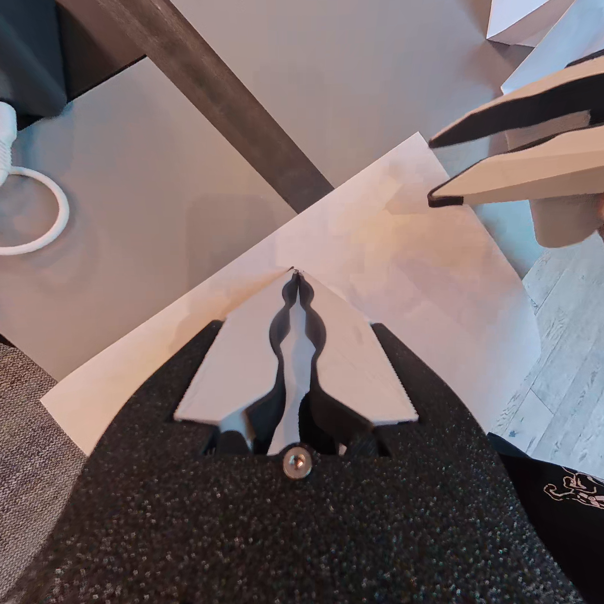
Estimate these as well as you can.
Operator: Can you see whether the dark bar near <228, 98> or the grey table near <360, 65> is farther from the camera?
A) the grey table B) the dark bar
Robot: A
Operator: If you measured from the camera, how much farther would the surface at <453, 380> be than the surface at <54, 58>?
A) 451 millimeters B) 220 millimeters C) 107 millimeters D) 52 millimeters
Robot: D
Operator: how far is the dark bar near <228, 98> from the grey table near <360, 65> in real life
A) 165 millimeters B) 97 millimeters
Robot: B
Operator: Find the depth of the surface at <580, 178>.
A) 60 millimeters B) 99 millimeters
Robot: B
Operator: How far from the camera would you say the surface at <324, 31> is?
A) 172 millimeters B) 344 millimeters C) 86 millimeters D) 689 millimeters
Robot: A
Operator: what depth is the surface at <568, 563> at
A) 1050 millimeters B) 517 millimeters C) 254 millimeters
Robot: C
Operator: Need the farther of the surface at <447, 110> and the surface at <348, 596> from the camera.
A) the surface at <348, 596> B) the surface at <447, 110>
Robot: B
